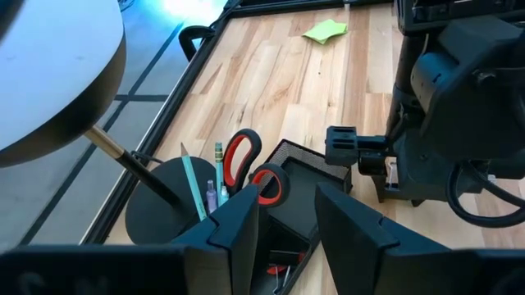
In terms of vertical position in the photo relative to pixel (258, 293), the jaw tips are further up.
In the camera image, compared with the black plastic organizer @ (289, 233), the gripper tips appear higher.
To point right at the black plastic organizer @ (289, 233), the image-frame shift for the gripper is down.
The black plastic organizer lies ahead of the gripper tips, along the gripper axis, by 182 mm.
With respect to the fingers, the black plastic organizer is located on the right.
